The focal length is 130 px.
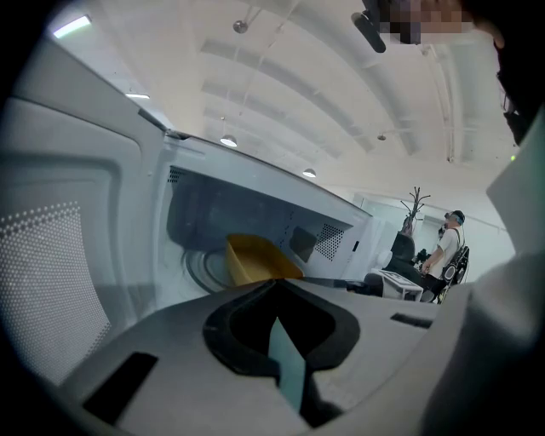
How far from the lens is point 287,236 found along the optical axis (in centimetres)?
41.7

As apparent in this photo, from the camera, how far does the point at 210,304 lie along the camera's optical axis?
6.5 centimetres

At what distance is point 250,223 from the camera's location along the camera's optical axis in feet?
1.415

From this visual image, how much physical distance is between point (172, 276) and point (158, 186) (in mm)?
155

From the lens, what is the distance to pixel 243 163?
0.125 meters

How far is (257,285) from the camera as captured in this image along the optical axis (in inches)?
3.72

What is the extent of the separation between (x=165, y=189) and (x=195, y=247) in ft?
0.723

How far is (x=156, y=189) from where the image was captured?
9.7 cm

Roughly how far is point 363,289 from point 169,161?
27.3 cm

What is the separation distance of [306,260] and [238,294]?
0.836 feet

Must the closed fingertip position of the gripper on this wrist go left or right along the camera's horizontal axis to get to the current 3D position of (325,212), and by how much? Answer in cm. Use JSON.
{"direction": "right", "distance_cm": 6.7}

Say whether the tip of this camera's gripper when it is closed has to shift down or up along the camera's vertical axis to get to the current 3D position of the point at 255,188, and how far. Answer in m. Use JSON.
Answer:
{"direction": "up", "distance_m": 0.084}

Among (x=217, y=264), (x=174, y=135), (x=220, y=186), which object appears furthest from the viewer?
(x=220, y=186)

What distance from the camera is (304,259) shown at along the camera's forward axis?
0.313 meters

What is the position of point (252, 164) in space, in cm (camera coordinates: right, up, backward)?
(-2.2, 5.5, -12.8)

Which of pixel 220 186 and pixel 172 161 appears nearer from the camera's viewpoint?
pixel 172 161

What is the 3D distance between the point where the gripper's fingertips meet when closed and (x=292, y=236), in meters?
0.285

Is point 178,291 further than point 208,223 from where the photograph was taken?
No

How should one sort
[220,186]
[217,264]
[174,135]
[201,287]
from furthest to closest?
[220,186]
[217,264]
[201,287]
[174,135]

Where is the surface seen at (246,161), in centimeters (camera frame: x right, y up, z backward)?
(-2.8, 5.8, -12.5)

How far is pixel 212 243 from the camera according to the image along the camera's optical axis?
344 millimetres

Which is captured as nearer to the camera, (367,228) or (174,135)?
(174,135)

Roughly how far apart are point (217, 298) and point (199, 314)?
1.9cm

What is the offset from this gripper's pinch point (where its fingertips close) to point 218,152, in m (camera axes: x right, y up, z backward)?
(-0.063, 0.117, -0.004)

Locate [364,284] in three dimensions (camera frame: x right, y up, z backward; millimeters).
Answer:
(124, -93, -141)

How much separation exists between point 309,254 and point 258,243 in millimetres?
130

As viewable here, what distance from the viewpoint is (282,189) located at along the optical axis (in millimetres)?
147
